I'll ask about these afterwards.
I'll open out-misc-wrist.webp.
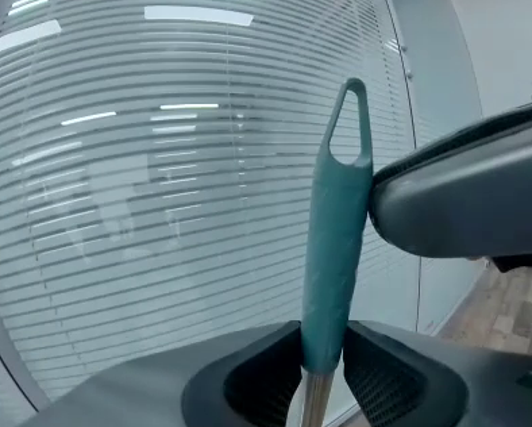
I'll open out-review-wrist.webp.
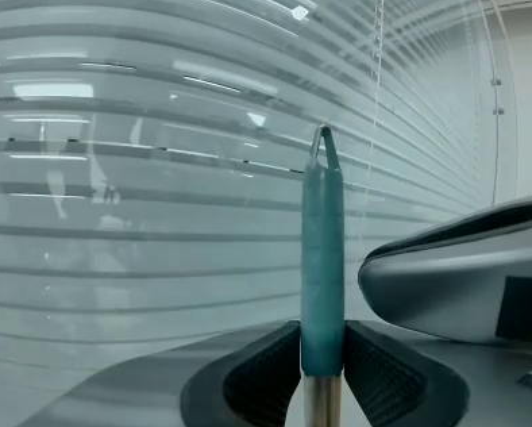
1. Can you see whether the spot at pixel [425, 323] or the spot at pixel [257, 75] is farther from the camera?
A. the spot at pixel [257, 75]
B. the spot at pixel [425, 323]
A
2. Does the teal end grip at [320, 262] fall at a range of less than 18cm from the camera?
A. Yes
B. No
A
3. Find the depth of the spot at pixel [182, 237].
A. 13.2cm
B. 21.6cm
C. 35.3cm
A
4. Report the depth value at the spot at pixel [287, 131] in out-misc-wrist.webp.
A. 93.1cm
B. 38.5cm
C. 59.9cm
B
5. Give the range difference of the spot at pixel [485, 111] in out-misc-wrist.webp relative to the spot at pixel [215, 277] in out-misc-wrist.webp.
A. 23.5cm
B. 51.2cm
B
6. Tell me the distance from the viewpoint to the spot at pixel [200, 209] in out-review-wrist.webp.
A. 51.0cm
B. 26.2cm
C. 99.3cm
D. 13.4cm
D
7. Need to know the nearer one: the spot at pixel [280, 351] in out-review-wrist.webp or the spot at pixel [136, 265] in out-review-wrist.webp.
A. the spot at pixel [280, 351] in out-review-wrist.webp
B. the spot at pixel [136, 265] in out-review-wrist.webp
A
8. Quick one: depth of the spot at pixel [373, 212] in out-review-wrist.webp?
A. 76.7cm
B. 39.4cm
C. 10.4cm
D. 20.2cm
D
